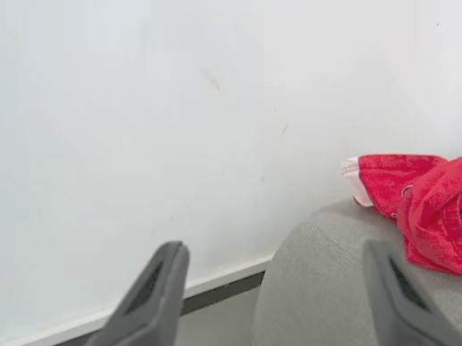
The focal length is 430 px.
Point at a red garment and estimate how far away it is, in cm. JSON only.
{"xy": [456, 201], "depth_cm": 42.1}
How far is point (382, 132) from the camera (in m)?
0.930
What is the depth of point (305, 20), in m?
0.663
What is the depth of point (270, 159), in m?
0.762
